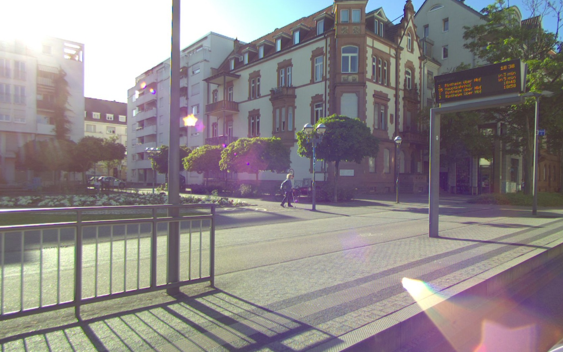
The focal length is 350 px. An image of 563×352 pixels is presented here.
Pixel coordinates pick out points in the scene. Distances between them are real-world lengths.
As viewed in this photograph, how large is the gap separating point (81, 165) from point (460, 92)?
1200 inches

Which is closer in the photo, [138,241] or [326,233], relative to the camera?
[138,241]

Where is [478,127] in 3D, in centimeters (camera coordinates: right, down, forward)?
(1685, -398, 3085)

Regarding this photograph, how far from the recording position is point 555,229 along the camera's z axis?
343 inches

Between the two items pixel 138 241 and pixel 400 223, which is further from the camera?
pixel 400 223

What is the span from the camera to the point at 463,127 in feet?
104

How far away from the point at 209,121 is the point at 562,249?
1736 inches

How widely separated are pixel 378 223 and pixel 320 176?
67.4 ft

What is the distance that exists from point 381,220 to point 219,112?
3278 centimetres

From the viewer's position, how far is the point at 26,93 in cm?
4176

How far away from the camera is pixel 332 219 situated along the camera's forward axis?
490 inches

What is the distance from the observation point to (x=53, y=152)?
27.0 meters

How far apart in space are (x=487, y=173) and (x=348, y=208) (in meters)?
33.7

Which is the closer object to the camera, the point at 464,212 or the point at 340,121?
the point at 464,212

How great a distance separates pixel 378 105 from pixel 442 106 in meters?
25.0

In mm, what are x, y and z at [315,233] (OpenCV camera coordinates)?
(827, 1352, 8618)

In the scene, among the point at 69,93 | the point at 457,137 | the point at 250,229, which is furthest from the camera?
the point at 69,93

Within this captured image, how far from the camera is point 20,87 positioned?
136ft

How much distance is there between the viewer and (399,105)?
33.6 meters

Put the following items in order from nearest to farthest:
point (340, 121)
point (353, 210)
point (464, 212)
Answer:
point (464, 212), point (353, 210), point (340, 121)

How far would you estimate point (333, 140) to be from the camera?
20093mm

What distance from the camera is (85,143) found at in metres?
27.7

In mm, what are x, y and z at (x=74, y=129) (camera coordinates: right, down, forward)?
(-27206, -5798, 45857)
